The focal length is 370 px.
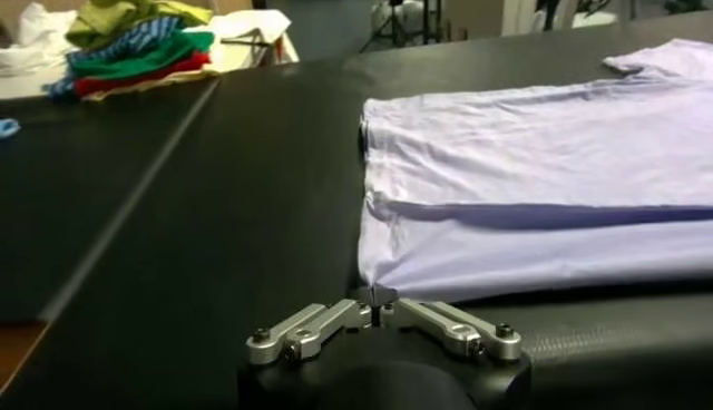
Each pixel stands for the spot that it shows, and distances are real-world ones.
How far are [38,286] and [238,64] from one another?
0.542m

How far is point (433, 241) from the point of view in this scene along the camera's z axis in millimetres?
261

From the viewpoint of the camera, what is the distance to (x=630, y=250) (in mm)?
236

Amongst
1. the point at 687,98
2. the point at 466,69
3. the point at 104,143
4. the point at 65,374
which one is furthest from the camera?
the point at 466,69

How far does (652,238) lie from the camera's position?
0.794ft

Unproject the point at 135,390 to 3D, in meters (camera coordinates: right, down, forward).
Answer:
(-0.123, 0.102, 0.202)

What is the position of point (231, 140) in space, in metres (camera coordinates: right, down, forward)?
(-0.150, -0.078, 0.437)

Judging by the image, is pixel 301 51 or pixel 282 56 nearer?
pixel 282 56

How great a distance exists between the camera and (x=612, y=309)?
209 mm

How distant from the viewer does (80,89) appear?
0.606 metres

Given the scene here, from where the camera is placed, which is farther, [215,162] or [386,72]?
[386,72]

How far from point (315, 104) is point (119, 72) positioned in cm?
36.5

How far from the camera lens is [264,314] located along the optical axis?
0.232 meters

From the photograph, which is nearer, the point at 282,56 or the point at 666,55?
the point at 666,55

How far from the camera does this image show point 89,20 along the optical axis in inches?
24.52

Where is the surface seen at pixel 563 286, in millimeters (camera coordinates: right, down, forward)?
(126, 49, 223)

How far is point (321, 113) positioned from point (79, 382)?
0.362m

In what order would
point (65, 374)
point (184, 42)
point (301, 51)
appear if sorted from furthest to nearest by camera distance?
point (301, 51), point (184, 42), point (65, 374)

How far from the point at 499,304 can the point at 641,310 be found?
0.076 meters

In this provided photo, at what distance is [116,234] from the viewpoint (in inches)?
12.44

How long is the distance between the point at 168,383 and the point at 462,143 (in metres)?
0.310

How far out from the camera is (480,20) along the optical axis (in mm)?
1439

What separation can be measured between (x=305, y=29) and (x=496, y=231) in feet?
14.705
